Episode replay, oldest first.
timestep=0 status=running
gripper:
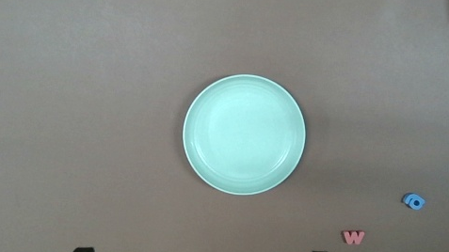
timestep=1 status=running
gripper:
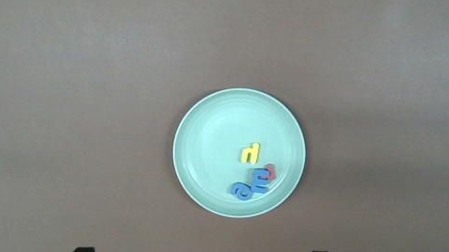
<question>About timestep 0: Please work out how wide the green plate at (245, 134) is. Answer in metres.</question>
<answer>Somewhere near 0.202 m.</answer>
